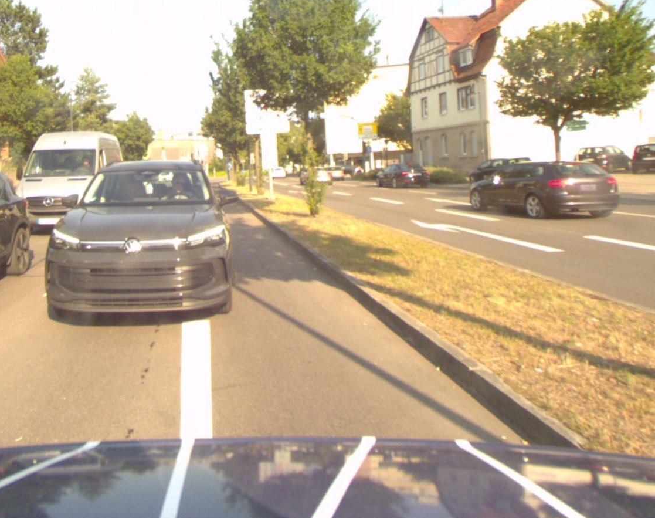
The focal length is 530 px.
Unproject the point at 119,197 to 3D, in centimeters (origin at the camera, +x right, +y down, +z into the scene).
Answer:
(-274, -75, 658)

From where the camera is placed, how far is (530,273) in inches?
341

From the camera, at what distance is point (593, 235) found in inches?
494

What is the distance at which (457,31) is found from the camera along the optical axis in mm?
39153

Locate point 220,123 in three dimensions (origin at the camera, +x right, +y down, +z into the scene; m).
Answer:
(-6.79, -8.51, 32.70)

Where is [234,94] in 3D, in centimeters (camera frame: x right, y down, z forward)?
(-407, -715, 2262)

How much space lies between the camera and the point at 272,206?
18.8 metres

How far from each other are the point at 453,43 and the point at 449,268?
33945 mm

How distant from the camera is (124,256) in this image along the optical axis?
4468mm

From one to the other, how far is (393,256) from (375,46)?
6.43 meters

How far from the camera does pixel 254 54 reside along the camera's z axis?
11.4 metres

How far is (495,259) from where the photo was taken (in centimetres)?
963

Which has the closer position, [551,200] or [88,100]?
[551,200]

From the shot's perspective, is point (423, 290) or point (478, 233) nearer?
point (423, 290)

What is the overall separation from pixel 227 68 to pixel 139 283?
20.6 m

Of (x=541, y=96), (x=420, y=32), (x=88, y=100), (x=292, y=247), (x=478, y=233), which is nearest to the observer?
(x=292, y=247)

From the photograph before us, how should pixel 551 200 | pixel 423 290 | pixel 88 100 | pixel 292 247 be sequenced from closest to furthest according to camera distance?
pixel 423 290 → pixel 292 247 → pixel 551 200 → pixel 88 100

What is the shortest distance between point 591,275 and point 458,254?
200 cm

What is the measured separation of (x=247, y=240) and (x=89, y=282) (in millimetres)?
7277

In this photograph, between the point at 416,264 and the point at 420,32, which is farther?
the point at 420,32

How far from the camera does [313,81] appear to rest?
11644 millimetres

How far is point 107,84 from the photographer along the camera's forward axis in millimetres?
46582

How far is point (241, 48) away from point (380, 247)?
19.3ft
